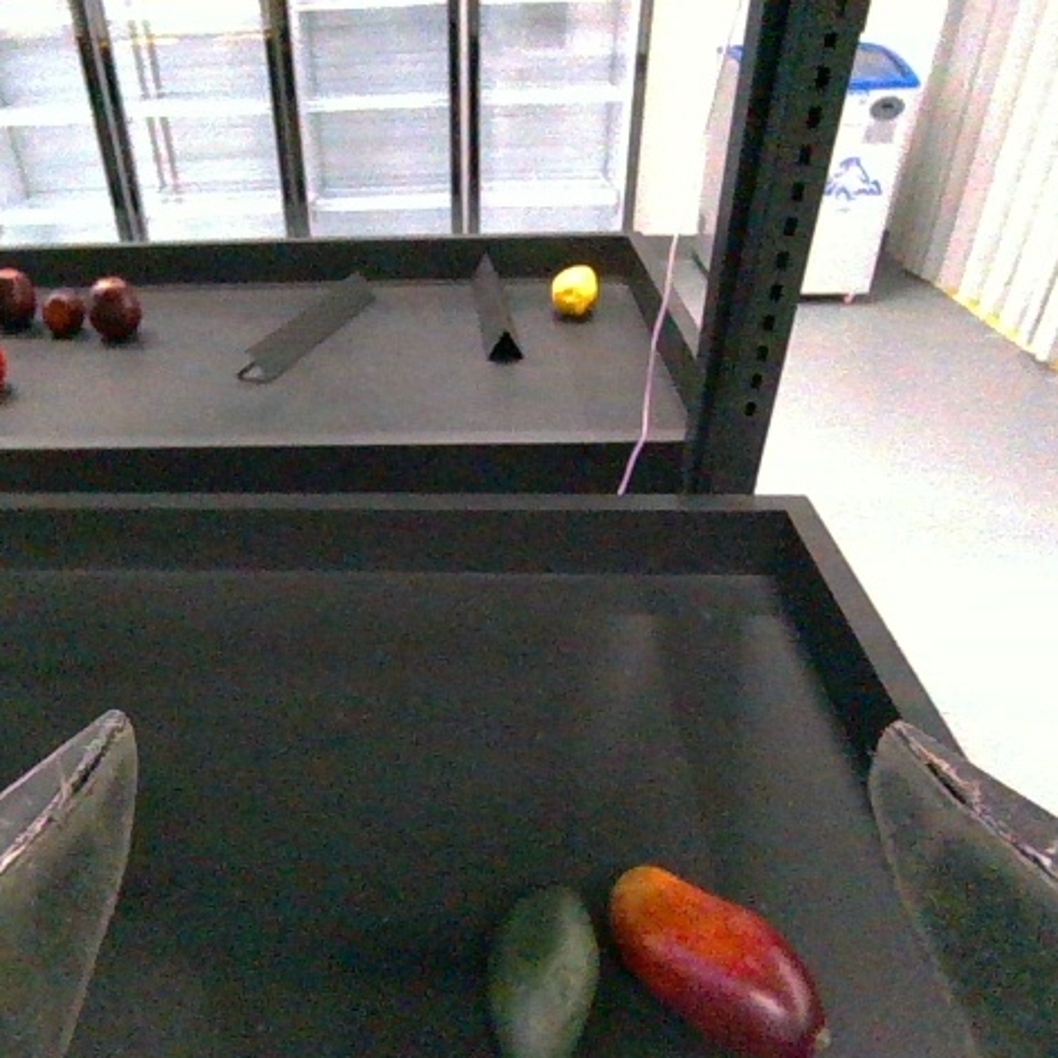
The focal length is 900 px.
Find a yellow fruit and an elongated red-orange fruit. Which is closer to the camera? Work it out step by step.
Yellow fruit: pixel (576, 286), depth: about 133.0 cm
Elongated red-orange fruit: pixel (701, 953), depth: about 46.3 cm
Compare the depths: 46.3 < 133.0
Closer: elongated red-orange fruit
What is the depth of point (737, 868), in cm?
55.3
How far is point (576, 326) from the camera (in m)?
1.331
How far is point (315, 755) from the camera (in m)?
0.647
